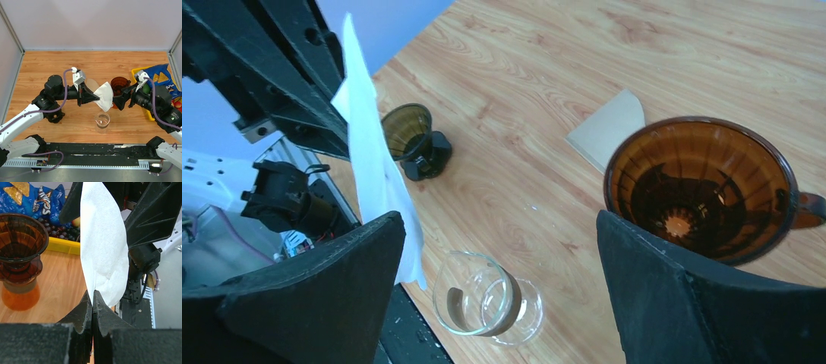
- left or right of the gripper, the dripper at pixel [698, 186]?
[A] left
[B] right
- [B] right
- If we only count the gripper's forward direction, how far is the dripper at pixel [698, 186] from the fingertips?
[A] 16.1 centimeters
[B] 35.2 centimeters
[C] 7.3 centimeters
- [C] 7.3 centimeters
